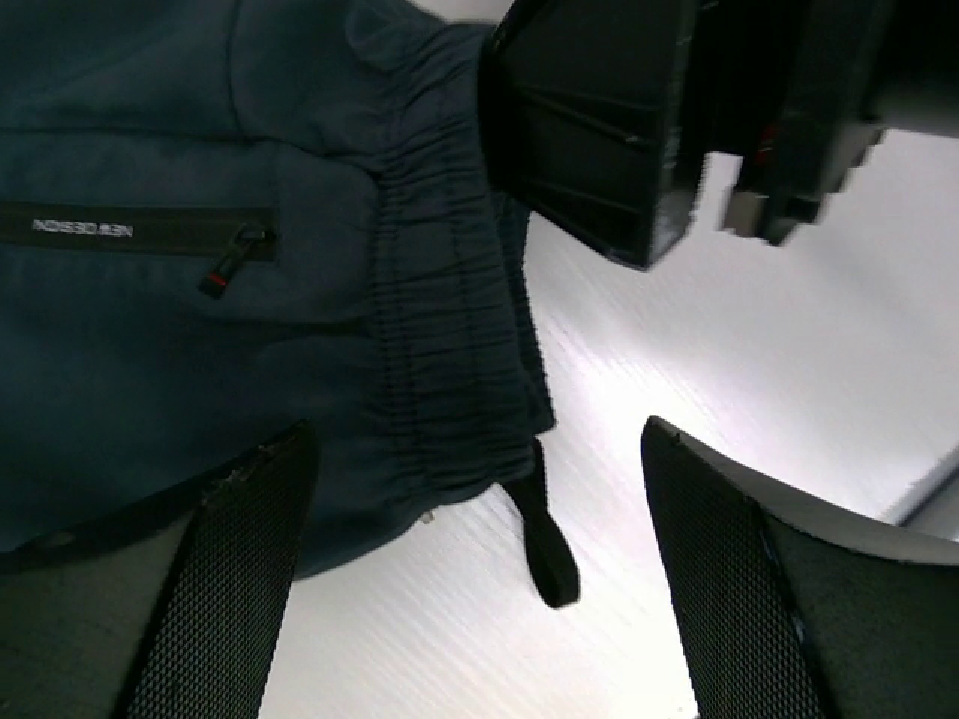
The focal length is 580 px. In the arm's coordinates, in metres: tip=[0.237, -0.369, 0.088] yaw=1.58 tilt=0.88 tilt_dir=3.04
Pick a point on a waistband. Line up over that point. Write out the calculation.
Waistband: pixel (450, 316)
Spot straight below the gripper: (475, 427)
Error right in the picture ≈ -0.008 m
Error up in the picture ≈ 0.034 m
Picture right, in the arm's axes = (cos(yaw), sin(yaw)) = (cos(1.58), sin(1.58)) = (-0.009, 1.000)
Picture up, in the arm's axes = (-sin(yaw), cos(yaw)) = (-1.000, -0.009)
Move = error right · picture right + error up · picture up = -0.008 · (-0.009, 1.000) + 0.034 · (-1.000, -0.009) = (-0.034, -0.008) m
New position = tip + move = (0.237, -0.369) + (-0.034, -0.008) = (0.203, -0.377) m
Length of the move = √((-0.034)² + (-0.008)²) = 0.035 m
Already lined up (within 0.02 m)? 0.035 ≥ 0.02, so no
